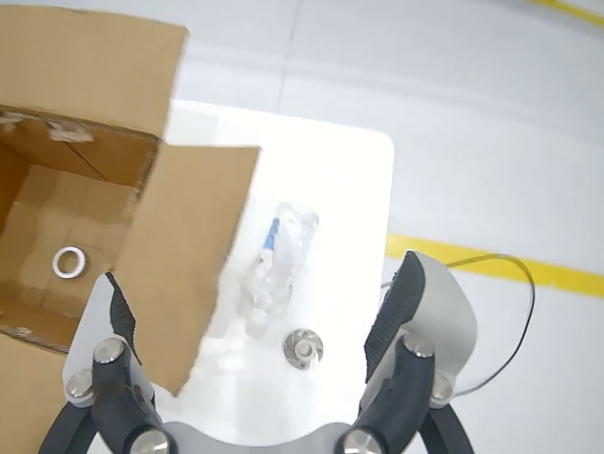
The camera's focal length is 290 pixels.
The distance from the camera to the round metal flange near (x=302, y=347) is 41.0 centimeters.
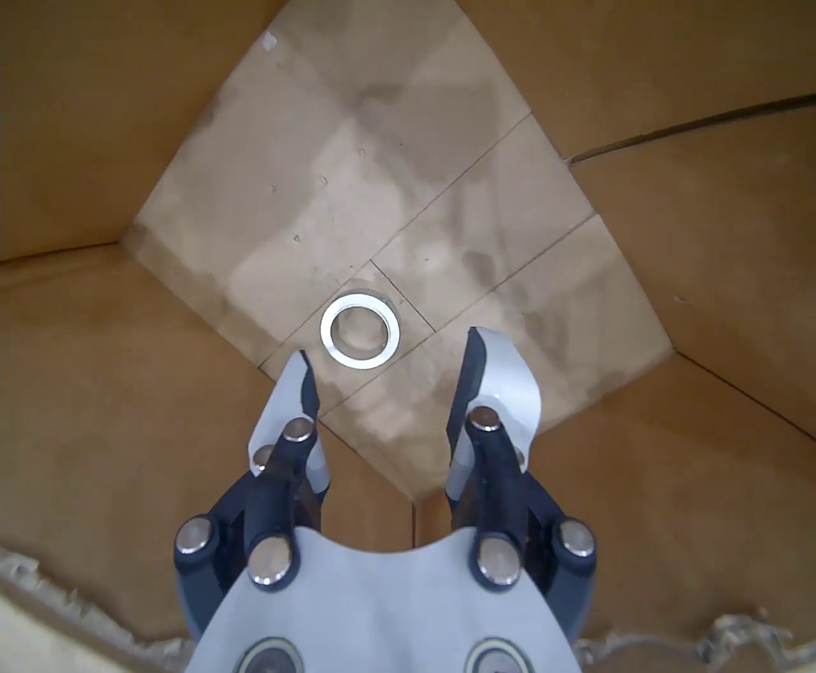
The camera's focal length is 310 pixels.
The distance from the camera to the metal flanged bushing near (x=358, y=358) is 20.7 centimeters.
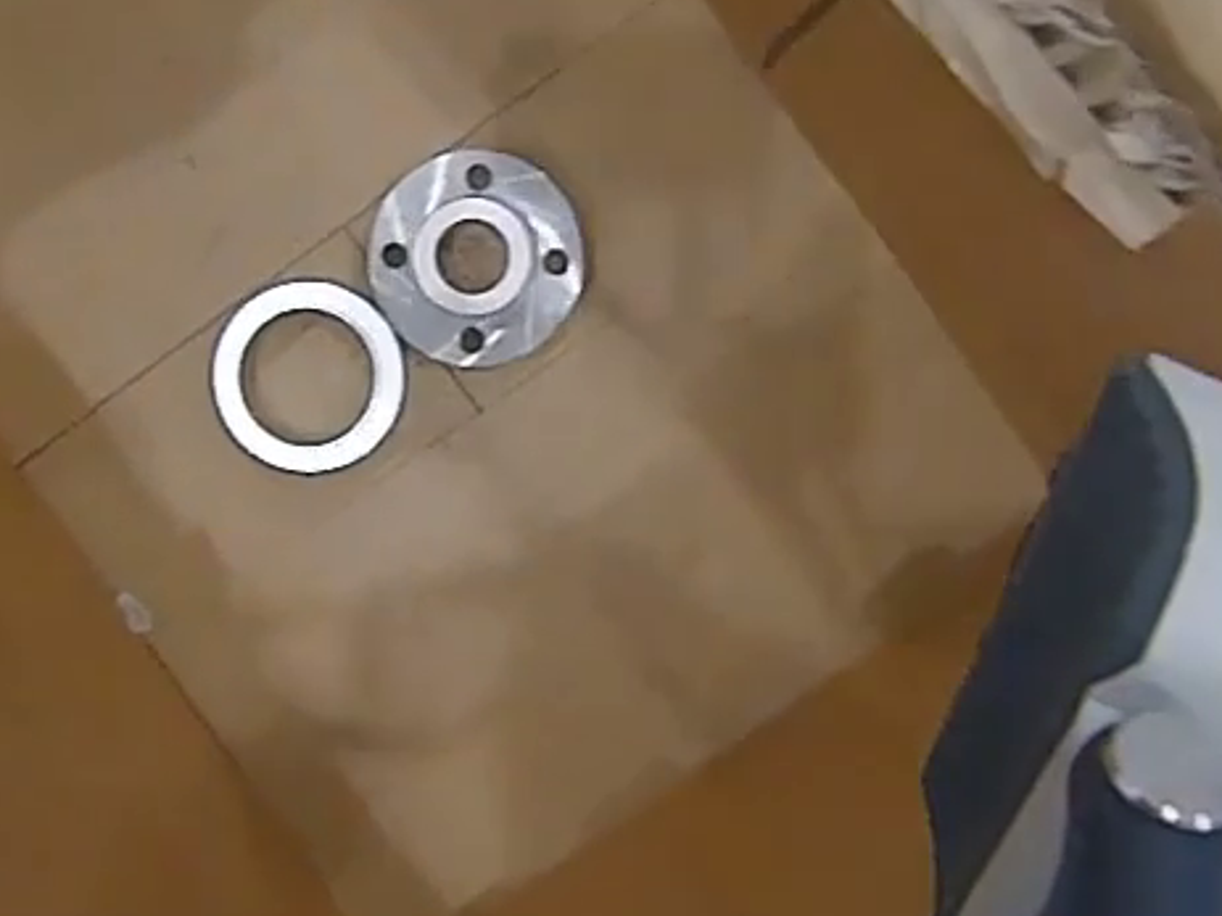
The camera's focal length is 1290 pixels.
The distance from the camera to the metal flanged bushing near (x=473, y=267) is 33.7 centimeters.
